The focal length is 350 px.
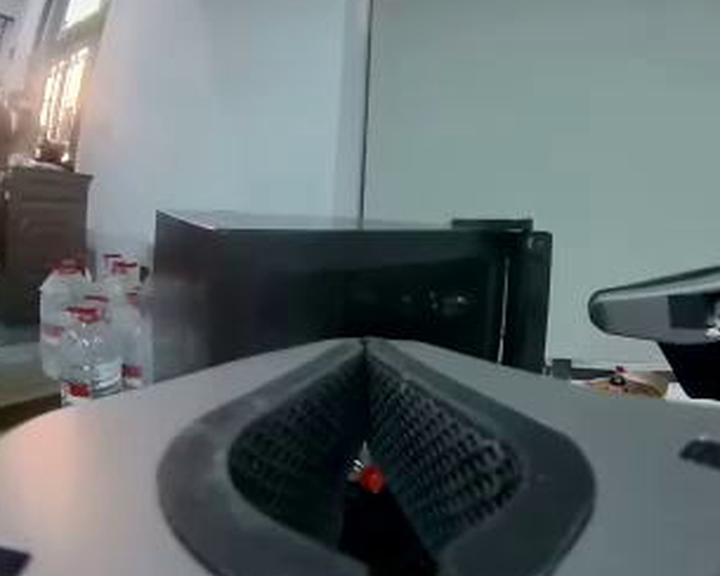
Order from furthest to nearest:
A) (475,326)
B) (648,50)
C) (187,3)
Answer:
(187,3)
(648,50)
(475,326)

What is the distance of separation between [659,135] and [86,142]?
12.623 ft

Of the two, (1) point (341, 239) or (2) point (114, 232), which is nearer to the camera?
(1) point (341, 239)

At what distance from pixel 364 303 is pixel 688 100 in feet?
5.40

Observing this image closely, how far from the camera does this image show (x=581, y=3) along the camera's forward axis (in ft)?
3.56

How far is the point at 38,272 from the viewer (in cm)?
175.1

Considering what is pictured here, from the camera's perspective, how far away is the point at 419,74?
146.5 cm

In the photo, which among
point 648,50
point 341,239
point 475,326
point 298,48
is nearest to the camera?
point 341,239

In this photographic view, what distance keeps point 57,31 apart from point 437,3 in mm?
5530

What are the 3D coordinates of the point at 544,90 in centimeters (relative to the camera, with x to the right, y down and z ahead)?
(80.7, -79.5, 126.0)

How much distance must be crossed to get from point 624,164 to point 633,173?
5.5cm

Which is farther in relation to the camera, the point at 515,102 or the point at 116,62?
the point at 116,62

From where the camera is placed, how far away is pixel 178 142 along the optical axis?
6.217 feet

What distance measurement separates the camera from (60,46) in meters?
3.23

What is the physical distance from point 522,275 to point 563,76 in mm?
1311

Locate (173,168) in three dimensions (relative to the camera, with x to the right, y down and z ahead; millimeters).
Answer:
(-1139, -659, 1938)

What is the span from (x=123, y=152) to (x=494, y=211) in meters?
2.46

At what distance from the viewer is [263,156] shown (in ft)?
5.37

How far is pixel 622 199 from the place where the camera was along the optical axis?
1.24 metres

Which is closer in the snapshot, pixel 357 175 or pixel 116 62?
pixel 357 175

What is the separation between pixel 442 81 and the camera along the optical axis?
1.43 metres

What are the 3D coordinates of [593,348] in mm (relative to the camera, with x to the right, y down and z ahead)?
(962, 304, 1408)

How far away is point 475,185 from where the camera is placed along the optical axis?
4.818ft
